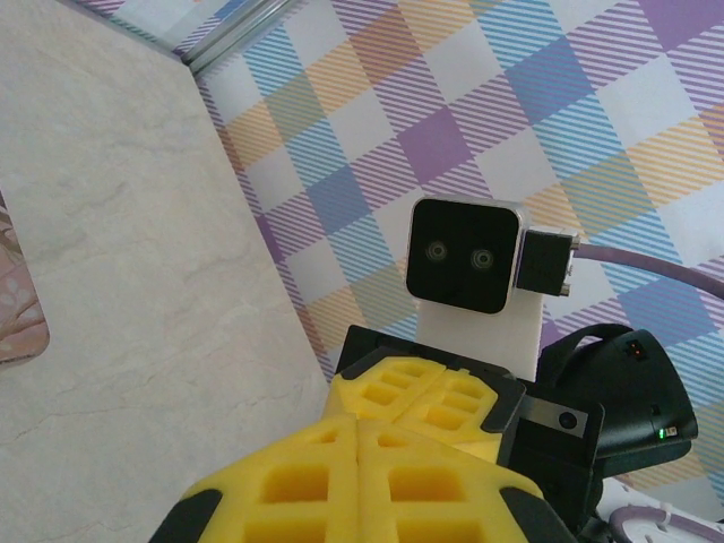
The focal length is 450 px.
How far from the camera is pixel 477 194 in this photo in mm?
659

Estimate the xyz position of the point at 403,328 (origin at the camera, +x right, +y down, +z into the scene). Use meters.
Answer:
(0.076, 0.089, 0.713)

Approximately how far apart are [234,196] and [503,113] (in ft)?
1.379

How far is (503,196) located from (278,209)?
0.370 meters

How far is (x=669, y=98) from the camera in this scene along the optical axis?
1.889 ft

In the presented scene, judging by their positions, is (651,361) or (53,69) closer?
(651,361)

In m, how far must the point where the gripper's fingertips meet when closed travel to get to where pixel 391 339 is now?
0.088

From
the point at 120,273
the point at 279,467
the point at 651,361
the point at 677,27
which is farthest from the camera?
the point at 677,27

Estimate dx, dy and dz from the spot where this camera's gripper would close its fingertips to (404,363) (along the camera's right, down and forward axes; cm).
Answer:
(1.6, -0.5, 5.7)

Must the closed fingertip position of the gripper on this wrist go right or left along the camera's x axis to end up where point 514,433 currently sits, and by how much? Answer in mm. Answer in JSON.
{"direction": "right", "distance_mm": 45}

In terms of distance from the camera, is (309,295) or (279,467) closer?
(279,467)

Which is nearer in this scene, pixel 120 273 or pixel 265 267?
pixel 120 273

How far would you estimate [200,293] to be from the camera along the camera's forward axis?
20.75 inches

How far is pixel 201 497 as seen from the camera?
0.061 m

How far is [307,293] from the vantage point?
764 millimetres

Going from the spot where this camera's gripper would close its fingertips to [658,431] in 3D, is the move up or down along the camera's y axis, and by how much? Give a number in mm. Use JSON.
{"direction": "down", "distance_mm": 38}

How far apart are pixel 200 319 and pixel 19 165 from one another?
0.225 meters

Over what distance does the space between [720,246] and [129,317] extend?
716 millimetres

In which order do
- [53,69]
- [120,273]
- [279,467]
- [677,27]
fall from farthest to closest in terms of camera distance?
[677,27] > [53,69] > [120,273] > [279,467]

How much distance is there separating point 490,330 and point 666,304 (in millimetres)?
571

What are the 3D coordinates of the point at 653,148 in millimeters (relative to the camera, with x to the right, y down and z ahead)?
(397, -166, 586)

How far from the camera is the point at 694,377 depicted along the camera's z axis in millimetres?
600

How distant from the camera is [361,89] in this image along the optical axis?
27.75 inches

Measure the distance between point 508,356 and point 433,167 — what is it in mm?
546

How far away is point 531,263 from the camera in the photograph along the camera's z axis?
16.1cm

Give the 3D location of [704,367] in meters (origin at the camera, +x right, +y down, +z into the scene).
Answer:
(0.472, 0.128, 0.595)

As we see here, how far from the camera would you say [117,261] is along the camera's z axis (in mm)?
439
